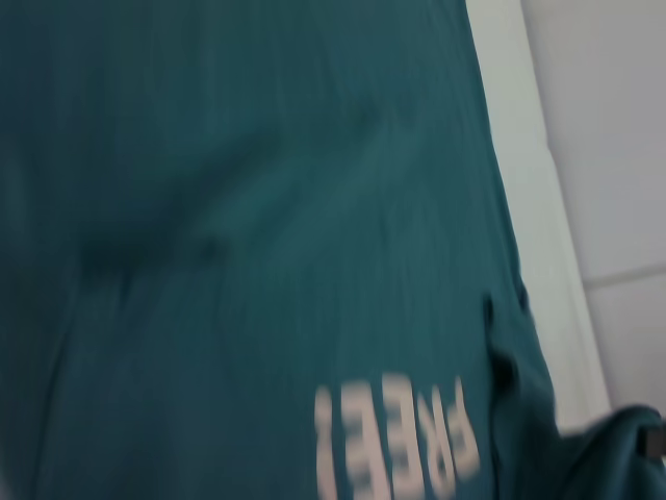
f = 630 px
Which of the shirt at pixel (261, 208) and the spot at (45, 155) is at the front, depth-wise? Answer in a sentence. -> Measured from the camera, the closer of the shirt at pixel (261, 208) and the spot at (45, 155) is the spot at (45, 155).
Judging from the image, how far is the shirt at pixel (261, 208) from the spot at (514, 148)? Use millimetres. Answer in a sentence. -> The distance separating the shirt at pixel (261, 208) and the spot at (514, 148) is roughly 492 mm.
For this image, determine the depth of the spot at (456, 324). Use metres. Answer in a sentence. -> The estimated depth of the spot at (456, 324) from the camera is 0.429 m.
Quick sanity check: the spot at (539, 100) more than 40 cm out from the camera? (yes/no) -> Yes
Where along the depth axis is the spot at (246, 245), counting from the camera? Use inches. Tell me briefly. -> The depth of the spot at (246, 245) is 10.0 in.
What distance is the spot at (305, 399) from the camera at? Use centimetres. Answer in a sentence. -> Along the camera's viewing axis, the spot at (305, 399) is 26.8 cm out.
